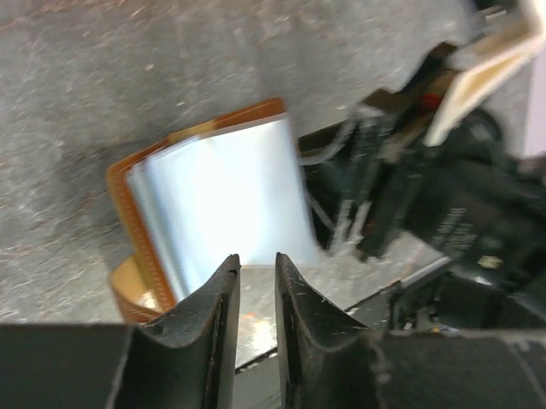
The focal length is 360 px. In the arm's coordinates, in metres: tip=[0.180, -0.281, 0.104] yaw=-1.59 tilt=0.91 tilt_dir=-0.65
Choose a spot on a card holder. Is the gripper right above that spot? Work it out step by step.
Card holder: at (138, 280)
Spot straight below the gripper: (173, 232)
Gap right in the image ≈ -0.021 m
Gap up in the image ≈ -0.028 m
Image right, in the arm's axes = (cos(yaw), sin(yaw)) = (cos(-1.59), sin(-1.59)) = (-0.019, -1.000)
Image up, in the arm's axes = (-sin(yaw), cos(yaw)) = (1.000, -0.019)
Move = gap right * image right + gap up * image up = -0.021 * (-0.019, -1.000) + (-0.028) * (1.000, -0.019) = (-0.028, 0.022) m
Target = tip + move = (0.180, -0.281) + (-0.028, 0.022) = (0.152, -0.259) m
Length of the move = sqrt((-0.028)^2 + 0.022^2) = 0.036 m
Lined up (within 0.02 m)? 0.036 >= 0.02, so no
